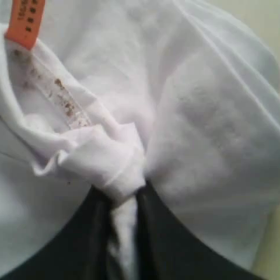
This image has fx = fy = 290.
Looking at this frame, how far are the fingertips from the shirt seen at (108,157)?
Around 0.024 m to the shirt seen at (108,157).

